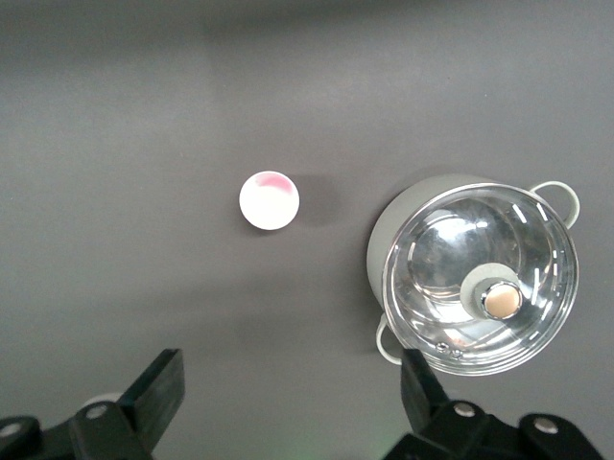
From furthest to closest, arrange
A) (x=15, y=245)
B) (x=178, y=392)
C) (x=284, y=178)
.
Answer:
(x=15, y=245), (x=284, y=178), (x=178, y=392)

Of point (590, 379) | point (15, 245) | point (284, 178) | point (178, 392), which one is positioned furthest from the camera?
point (590, 379)

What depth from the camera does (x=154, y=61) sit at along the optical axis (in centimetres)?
52.4

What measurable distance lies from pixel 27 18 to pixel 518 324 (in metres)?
0.79

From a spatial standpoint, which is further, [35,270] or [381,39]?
[35,270]

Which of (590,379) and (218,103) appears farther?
(590,379)

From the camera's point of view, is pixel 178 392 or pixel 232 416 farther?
pixel 232 416

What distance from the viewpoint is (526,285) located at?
508 millimetres

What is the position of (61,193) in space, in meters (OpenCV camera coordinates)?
(-0.379, -0.059, 0.563)

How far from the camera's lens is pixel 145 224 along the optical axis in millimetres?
573

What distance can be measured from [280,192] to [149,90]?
0.24 meters

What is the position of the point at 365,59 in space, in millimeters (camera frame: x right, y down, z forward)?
(79, -244, 525)

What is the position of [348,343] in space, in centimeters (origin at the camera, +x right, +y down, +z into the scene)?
(6.5, 18.6, 61.3)

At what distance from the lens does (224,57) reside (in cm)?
52.3

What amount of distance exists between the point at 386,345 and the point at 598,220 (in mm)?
382

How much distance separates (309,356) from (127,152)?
43.0cm

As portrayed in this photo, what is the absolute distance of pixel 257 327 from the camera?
608 millimetres

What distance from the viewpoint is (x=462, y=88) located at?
53.2 centimetres

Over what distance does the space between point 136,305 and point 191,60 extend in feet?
1.27

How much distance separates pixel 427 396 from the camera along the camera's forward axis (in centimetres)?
11.4

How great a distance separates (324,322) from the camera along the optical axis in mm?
606

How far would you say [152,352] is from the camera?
617 millimetres

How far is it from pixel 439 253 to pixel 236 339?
1.148 feet
